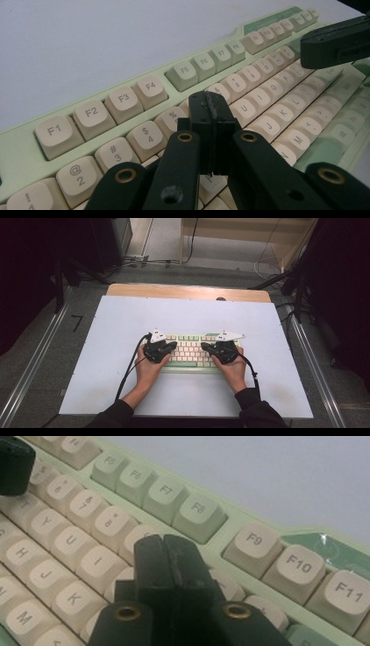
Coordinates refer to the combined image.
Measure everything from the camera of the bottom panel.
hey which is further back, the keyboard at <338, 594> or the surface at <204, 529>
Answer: the surface at <204, 529>
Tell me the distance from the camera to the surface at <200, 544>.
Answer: 0.149 m
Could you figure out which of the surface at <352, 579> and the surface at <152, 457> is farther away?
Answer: the surface at <152, 457>
